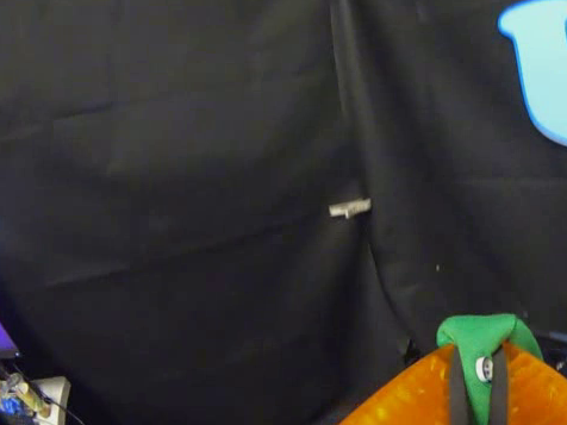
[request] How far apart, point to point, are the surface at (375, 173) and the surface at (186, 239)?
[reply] They're about 0.511 meters apart.
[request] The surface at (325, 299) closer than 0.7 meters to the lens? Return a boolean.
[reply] False
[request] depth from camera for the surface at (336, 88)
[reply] Roughly 0.985 meters from the viewpoint.
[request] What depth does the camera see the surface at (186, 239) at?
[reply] Maybe 0.899 meters.
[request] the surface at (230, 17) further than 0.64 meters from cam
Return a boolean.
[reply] True
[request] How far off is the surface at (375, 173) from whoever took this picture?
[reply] Approximately 0.972 meters.
